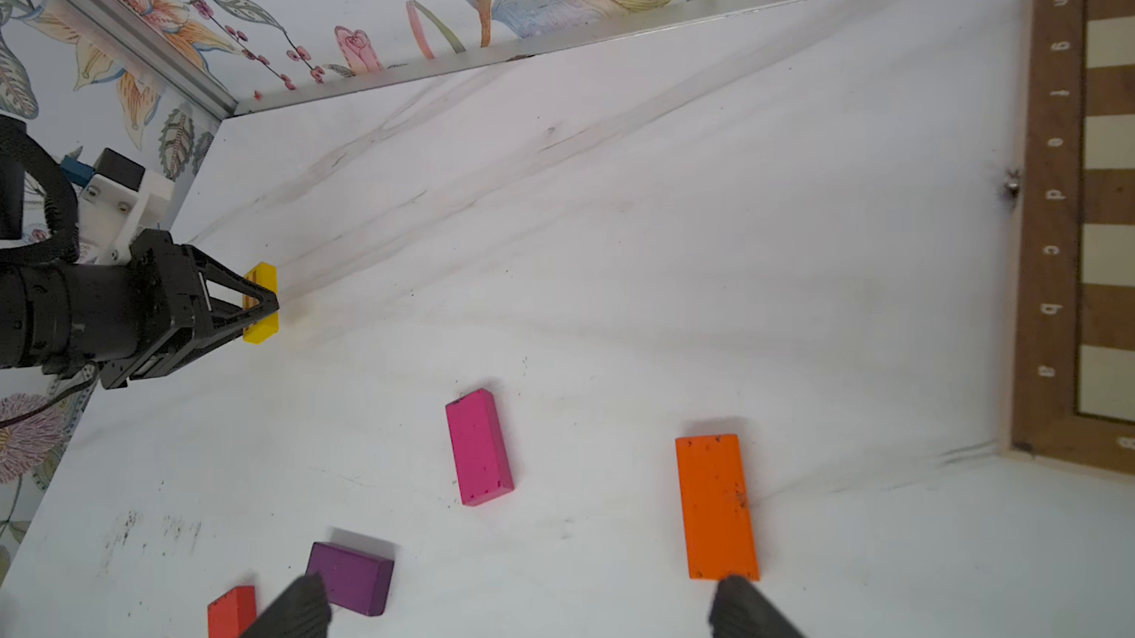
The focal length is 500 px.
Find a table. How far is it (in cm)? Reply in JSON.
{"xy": [385, 331], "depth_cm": 38.8}
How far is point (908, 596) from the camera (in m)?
0.204
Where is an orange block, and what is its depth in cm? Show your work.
Location: (717, 507)
Opposite edges: (682, 513), (748, 505)
Apparent size = √((748 - 682)² + (513 - 505)²) = 66 px
Real size ≈ 3.0 cm
Distance from the camera = focal length · real size / apparent size = 500 · 3.0 / 66 = 22.7 cm
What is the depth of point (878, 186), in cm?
26.4
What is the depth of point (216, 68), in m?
0.633
